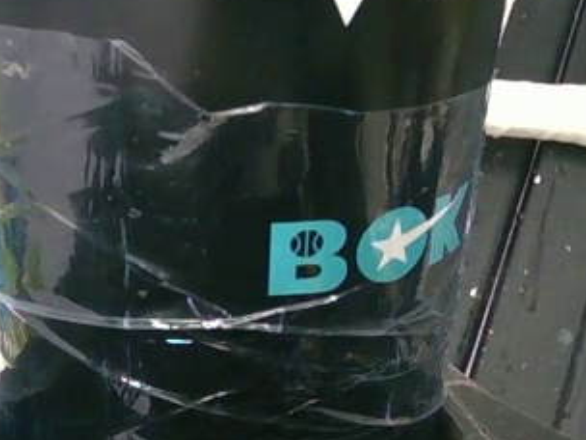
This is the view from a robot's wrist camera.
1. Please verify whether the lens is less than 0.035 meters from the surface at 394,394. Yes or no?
no
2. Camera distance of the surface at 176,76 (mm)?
65
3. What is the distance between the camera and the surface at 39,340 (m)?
0.081
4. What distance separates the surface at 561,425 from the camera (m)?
0.337
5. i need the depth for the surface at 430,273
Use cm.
8.2
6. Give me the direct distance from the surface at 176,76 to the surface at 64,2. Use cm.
1.2
